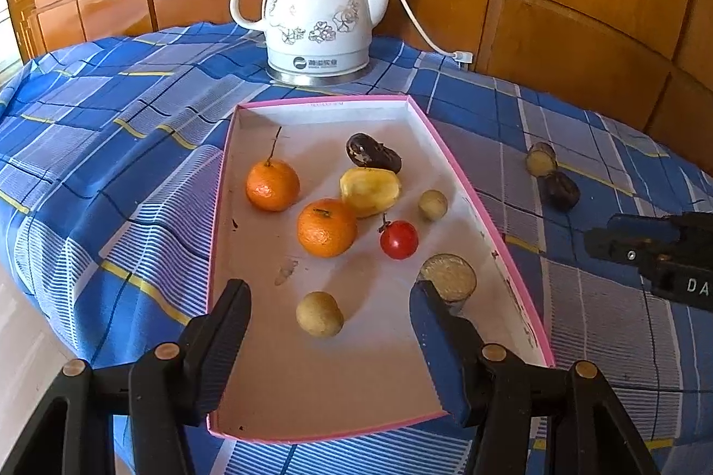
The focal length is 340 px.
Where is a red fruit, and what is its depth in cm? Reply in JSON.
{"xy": [399, 239], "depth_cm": 21.6}
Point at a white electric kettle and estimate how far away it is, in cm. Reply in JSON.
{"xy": [320, 16], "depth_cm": 36.6}
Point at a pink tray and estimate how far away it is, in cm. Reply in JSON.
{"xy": [296, 386], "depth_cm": 16.5}
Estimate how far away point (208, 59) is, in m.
0.462
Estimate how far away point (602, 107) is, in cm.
45.4
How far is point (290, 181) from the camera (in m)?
0.247
